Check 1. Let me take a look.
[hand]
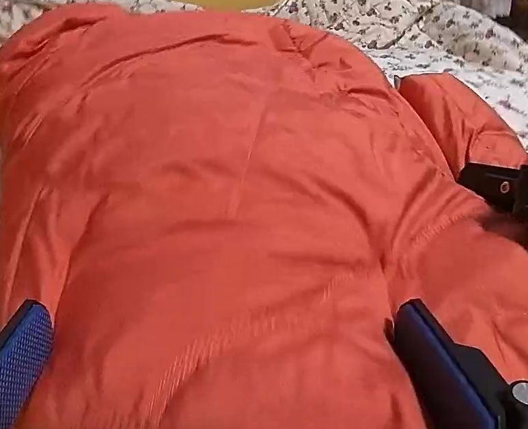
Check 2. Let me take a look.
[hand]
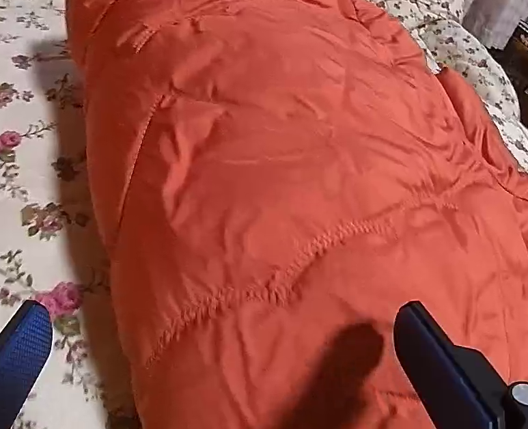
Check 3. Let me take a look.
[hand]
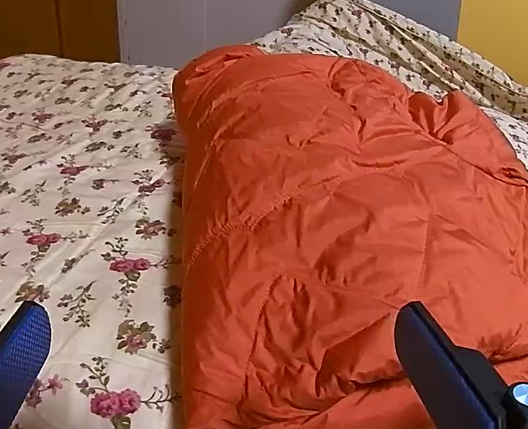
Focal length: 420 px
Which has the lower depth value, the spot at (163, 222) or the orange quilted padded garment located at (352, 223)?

The orange quilted padded garment located at (352, 223).

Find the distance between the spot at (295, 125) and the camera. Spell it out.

Twenty-nine centimetres.

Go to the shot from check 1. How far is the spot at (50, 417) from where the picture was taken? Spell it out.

Nine centimetres.

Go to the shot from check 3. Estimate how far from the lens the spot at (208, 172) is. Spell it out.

Twenty-nine centimetres.

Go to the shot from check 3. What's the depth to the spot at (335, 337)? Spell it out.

Nineteen centimetres.

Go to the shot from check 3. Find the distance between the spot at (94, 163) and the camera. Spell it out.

Forty-four centimetres.

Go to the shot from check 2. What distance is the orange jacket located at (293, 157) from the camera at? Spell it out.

Sixteen centimetres.

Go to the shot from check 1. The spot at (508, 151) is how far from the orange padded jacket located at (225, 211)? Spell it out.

Seventeen centimetres.

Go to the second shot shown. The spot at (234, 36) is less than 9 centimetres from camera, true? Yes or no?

No.

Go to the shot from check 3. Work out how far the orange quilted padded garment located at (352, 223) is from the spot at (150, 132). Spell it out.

Thirty-four centimetres.

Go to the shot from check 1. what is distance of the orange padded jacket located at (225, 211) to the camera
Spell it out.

Thirteen centimetres.

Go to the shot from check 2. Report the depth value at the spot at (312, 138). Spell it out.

Sixteen centimetres.

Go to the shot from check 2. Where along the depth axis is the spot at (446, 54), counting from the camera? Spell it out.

Ninety-seven centimetres.

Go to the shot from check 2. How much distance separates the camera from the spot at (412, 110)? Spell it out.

Twenty centimetres.

